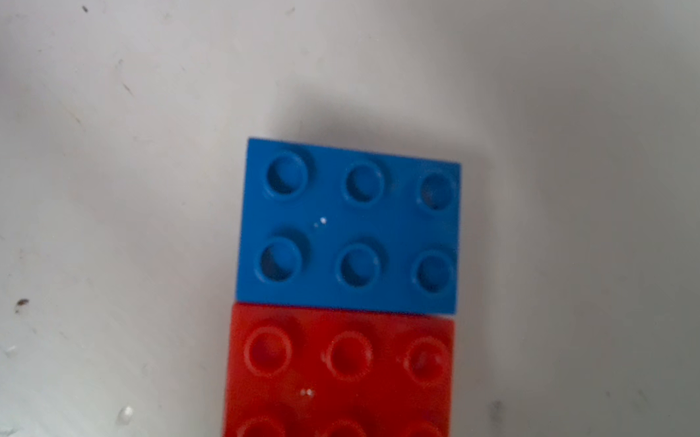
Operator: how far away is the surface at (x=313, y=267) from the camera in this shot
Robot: I'd say 0.081 meters.
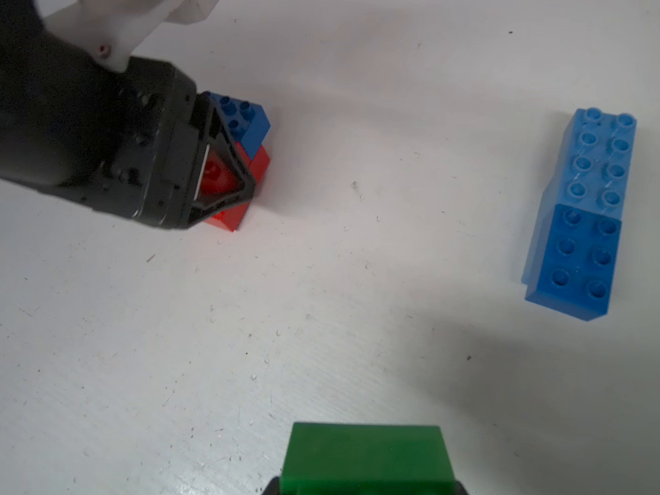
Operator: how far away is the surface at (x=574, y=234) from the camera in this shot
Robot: I'd say 0.137 meters.
